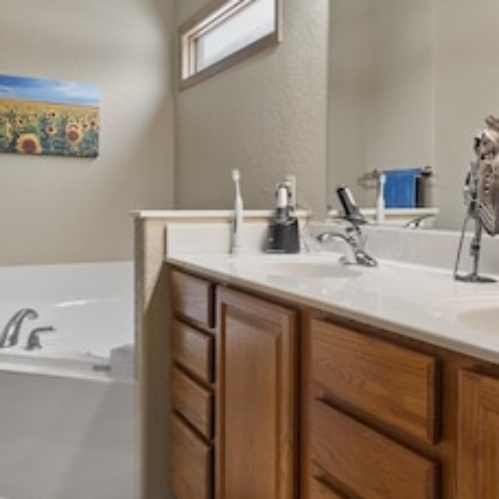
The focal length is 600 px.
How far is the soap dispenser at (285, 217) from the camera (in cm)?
203.3
